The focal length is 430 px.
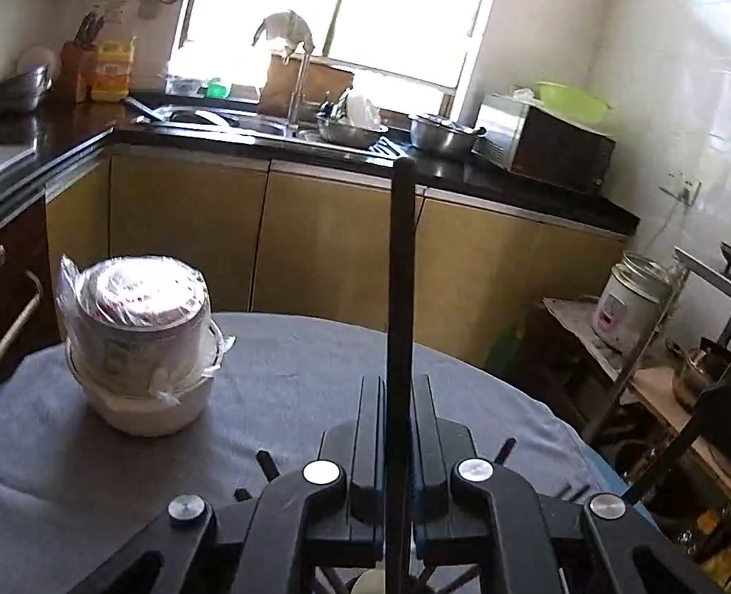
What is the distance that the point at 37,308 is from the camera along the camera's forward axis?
2.007ft

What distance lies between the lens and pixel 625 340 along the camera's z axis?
1.07 m

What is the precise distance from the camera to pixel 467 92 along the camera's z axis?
1.58 meters

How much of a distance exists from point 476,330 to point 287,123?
0.95 m

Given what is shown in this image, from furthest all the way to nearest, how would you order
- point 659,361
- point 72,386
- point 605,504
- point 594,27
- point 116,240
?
1. point 594,27
2. point 116,240
3. point 659,361
4. point 72,386
5. point 605,504

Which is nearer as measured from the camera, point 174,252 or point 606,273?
point 174,252

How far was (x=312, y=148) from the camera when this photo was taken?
106.1 centimetres

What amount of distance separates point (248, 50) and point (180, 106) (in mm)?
341

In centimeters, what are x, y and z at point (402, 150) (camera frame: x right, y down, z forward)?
(11.9, -48.0, 135.5)

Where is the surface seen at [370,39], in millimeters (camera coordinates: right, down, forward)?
(8, -995, 1460)

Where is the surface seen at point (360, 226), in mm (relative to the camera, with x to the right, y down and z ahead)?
(-14, -191, 1160)

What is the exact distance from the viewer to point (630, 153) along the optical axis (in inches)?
54.05

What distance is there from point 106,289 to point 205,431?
19.3 cm

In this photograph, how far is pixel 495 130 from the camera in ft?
4.71

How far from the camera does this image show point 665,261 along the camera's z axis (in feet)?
3.98

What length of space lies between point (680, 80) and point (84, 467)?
1901mm

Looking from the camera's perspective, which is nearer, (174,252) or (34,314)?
(34,314)

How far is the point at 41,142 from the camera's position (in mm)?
690

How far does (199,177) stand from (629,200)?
4.815 ft

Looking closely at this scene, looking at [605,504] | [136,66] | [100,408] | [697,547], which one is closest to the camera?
[605,504]

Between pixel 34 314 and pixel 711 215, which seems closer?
pixel 34 314

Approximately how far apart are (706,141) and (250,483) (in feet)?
5.18

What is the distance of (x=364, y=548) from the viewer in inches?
2.80
